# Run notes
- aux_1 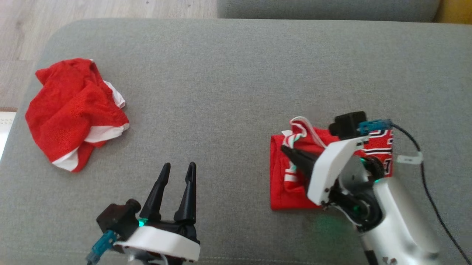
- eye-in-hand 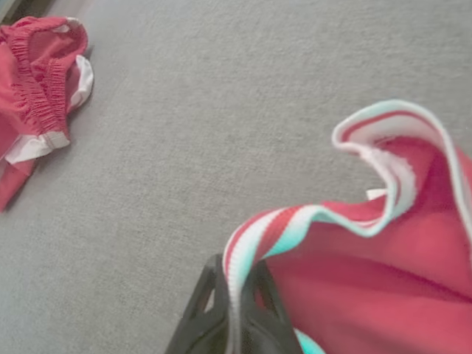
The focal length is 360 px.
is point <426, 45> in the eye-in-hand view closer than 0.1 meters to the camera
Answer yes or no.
no

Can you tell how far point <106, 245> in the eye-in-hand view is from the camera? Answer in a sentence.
It's 0.260 meters away.

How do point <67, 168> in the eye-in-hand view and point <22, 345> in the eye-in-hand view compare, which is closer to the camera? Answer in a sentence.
Point <22, 345> in the eye-in-hand view is in front.

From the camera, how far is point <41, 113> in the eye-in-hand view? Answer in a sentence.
It's 0.326 meters away.

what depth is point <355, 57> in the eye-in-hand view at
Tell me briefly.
Roughly 0.214 meters.

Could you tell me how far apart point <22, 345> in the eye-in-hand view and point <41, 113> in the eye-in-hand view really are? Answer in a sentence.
I get 0.200 meters.

